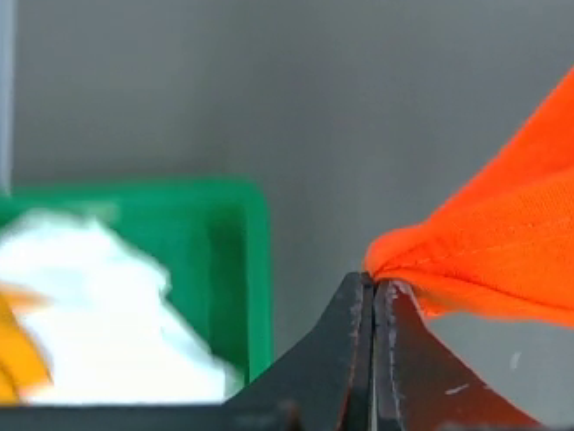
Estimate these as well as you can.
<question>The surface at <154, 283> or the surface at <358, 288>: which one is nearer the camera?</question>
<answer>surface at <358, 288></answer>
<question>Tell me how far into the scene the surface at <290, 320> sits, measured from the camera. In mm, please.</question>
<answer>431</answer>
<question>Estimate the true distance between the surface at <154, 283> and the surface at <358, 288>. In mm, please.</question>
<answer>311</answer>
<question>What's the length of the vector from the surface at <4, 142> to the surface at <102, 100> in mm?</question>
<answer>68</answer>
